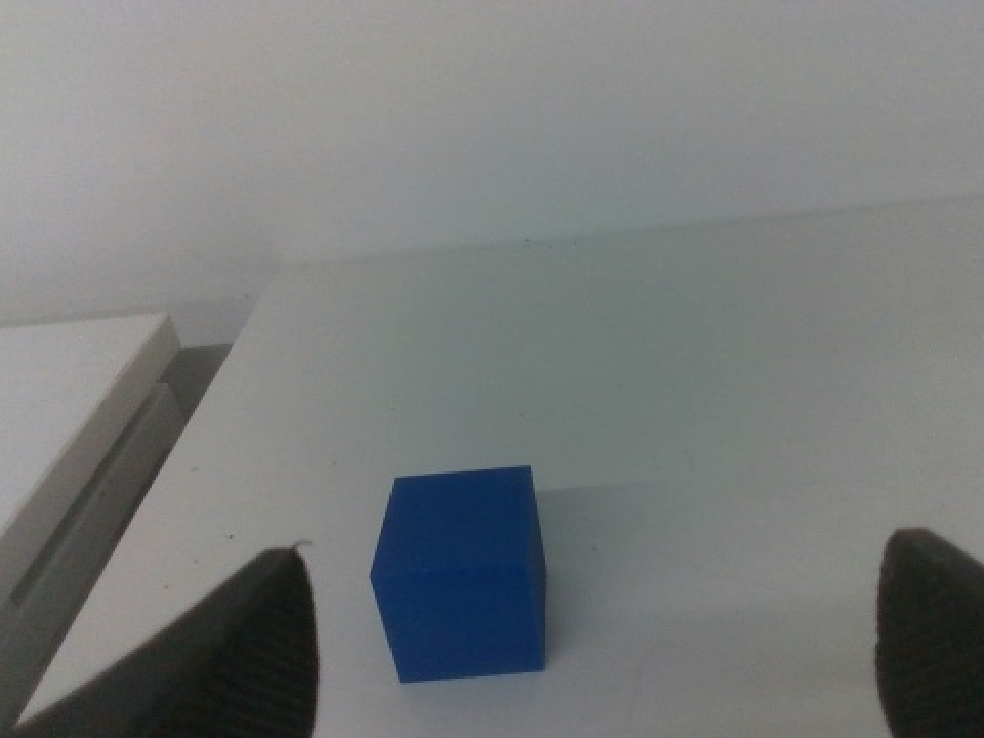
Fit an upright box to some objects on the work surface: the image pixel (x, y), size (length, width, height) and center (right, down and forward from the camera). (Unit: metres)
1. blue cube: [458, 570]; [0.051, 0.045, 0.054]; [-0.007, 0.073, 0.319] m

